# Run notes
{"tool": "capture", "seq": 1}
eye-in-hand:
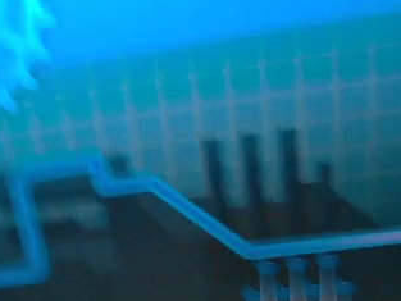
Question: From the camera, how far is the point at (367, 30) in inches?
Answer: ~22.0 inches

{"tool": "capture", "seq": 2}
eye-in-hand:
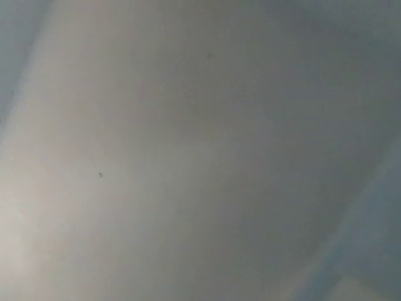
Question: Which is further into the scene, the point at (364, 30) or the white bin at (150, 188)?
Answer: the white bin at (150, 188)

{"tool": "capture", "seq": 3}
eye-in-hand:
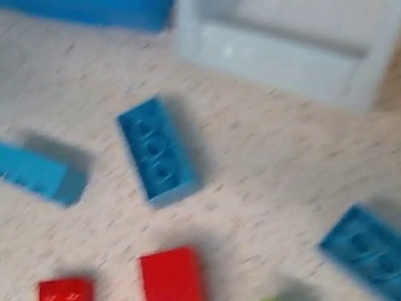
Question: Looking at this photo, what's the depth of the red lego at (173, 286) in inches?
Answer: ~10.6 inches

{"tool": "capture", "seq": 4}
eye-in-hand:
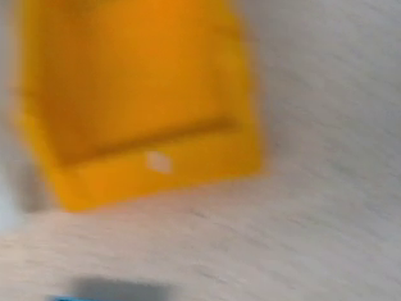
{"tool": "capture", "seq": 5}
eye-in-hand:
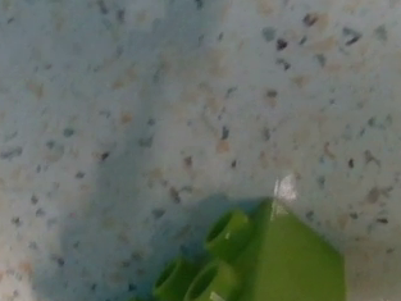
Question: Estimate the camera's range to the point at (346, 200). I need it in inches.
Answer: ~3.6 inches

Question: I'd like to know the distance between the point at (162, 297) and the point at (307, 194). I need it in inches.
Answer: ~1.3 inches

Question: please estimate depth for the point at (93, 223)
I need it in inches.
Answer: ~4.1 inches

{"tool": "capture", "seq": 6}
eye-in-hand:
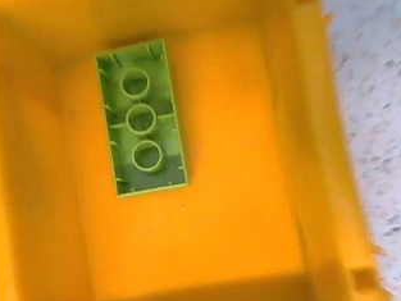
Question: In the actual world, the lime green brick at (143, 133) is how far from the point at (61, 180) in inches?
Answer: ~1.6 inches

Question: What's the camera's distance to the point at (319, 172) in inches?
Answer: ~6.3 inches

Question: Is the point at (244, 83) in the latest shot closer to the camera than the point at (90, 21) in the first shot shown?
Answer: yep

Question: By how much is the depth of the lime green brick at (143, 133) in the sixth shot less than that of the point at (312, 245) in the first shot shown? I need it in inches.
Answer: 16.2 inches

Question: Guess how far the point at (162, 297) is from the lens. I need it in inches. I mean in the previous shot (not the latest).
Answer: ~3.6 inches

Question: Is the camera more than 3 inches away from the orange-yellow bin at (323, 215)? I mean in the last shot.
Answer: yep

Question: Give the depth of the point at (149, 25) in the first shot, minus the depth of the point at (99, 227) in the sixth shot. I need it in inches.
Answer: 12.5 inches

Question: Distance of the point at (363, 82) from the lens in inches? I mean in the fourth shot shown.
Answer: ~12.4 inches

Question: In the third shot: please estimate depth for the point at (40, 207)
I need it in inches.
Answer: ~13.4 inches

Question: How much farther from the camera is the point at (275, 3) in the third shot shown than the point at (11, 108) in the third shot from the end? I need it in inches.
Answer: 1.9 inches

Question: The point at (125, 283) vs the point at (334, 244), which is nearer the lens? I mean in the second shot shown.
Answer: the point at (334, 244)

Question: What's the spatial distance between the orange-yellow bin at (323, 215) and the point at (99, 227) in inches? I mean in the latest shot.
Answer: ~4.3 inches

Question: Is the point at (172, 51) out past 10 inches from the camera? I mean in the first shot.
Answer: yep

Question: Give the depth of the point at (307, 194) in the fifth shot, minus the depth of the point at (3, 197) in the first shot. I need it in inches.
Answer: -19.7 inches

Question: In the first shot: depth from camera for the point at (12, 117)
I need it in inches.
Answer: ~22.3 inches

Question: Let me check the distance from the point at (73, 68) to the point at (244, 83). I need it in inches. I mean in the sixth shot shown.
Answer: ~3.1 inches

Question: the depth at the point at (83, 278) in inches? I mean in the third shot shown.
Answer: ~12.3 inches

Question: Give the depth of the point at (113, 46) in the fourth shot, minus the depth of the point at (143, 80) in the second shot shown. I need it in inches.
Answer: 8.9 inches

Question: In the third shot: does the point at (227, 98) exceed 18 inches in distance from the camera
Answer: nope

